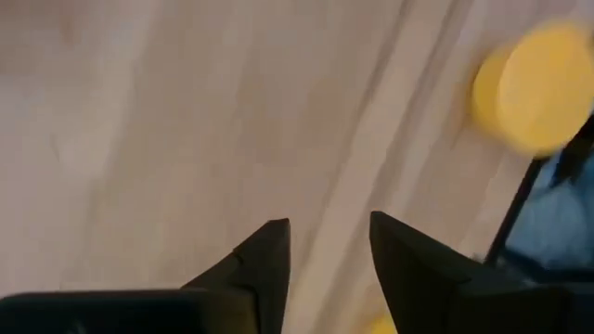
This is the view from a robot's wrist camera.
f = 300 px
pixel column 520, row 211 camera range (millimeters): 363
pixel column 519, row 170 camera range (millimeters): 349
the blurred yellow bowl seen at column 534, row 87 camera range (millimeters): 288
pixel column 474, row 125 camera range (millimeters): 321
pixel column 170, row 25 camera range (millimeters): 231
pixel column 535, row 148 camera range (millimeters): 290
